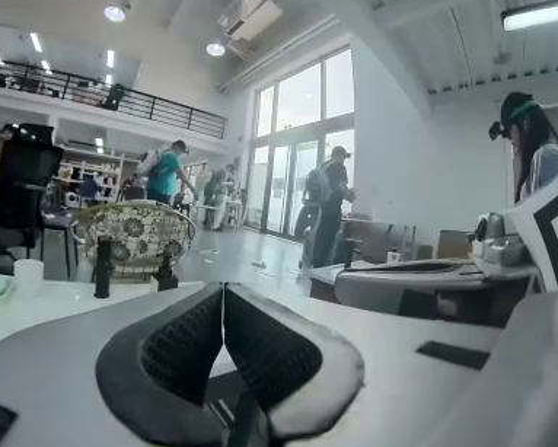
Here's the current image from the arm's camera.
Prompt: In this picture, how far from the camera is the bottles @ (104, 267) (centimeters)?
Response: 48.7 centimeters.

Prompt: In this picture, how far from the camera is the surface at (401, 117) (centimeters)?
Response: 308.7 centimeters.

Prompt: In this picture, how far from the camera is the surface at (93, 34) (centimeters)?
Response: 268.8 centimeters.

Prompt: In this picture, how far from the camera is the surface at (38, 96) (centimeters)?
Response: 249.8 centimeters.

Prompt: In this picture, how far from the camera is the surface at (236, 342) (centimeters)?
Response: 10.1 centimeters.

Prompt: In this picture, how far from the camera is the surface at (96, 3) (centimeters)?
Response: 228.8 centimeters.

